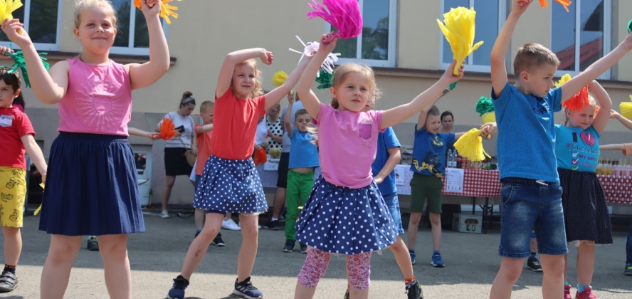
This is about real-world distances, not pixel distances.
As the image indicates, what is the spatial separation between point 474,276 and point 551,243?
92.4 inches

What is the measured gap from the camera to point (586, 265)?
493 cm

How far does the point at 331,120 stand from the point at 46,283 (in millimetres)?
1826

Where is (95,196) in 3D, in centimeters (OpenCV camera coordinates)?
(-117, 25, 336)

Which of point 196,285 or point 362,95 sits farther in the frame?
point 196,285

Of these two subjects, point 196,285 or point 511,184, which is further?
point 196,285

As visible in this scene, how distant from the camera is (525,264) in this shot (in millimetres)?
6844

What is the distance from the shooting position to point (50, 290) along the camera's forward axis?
3.36 meters

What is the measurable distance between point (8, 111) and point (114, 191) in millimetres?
2200

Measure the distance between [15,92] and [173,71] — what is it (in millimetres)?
5671

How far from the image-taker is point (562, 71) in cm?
1168

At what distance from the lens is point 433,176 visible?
6.85 metres

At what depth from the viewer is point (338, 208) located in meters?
3.70

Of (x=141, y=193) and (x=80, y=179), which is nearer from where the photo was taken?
(x=80, y=179)

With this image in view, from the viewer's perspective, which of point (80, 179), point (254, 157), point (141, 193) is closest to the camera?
point (80, 179)

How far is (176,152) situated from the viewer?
31.6 ft

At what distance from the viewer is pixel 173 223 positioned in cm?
895

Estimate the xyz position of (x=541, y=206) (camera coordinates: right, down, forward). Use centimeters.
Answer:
(133, 34, 376)

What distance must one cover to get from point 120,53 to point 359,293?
8.29 m

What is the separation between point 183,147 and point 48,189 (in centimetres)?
628

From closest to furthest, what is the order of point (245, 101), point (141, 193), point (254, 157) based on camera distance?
point (245, 101), point (254, 157), point (141, 193)

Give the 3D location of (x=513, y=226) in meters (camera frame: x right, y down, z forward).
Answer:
(1.17, 0.45, 3.76)

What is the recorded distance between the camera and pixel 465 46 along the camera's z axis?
11.6 feet
